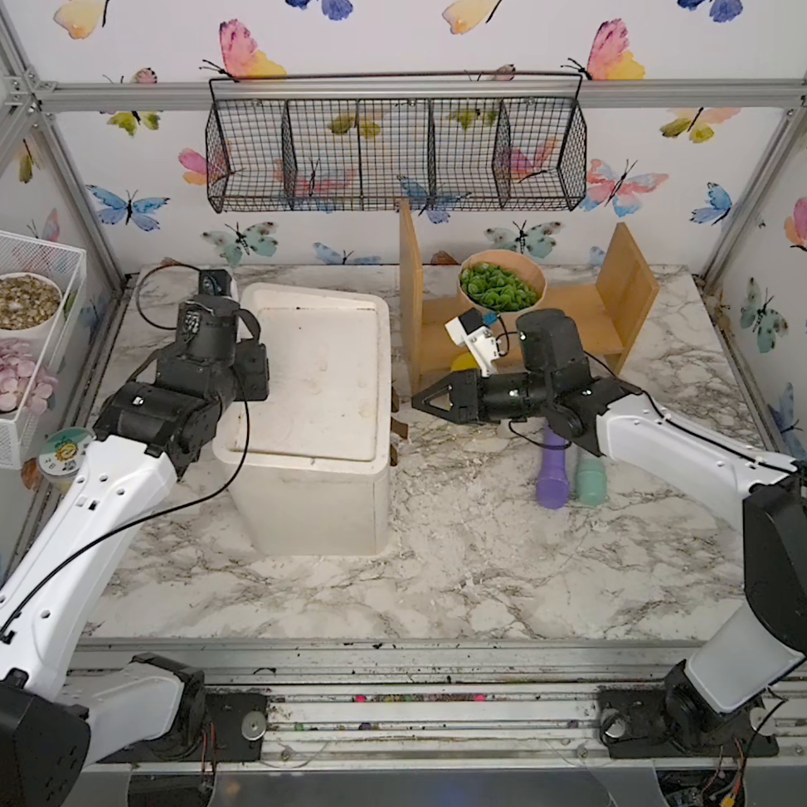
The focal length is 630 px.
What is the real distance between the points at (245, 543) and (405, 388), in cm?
35.9
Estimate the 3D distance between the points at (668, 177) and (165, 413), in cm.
96.6
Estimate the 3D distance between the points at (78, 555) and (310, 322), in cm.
46.2
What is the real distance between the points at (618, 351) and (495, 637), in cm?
49.5
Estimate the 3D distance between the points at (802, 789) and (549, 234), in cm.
89.8
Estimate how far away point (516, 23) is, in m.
0.904
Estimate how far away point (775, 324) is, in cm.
107.6
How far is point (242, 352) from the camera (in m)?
0.689
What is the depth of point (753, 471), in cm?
50.4
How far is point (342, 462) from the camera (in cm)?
70.1
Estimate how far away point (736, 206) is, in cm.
113.5
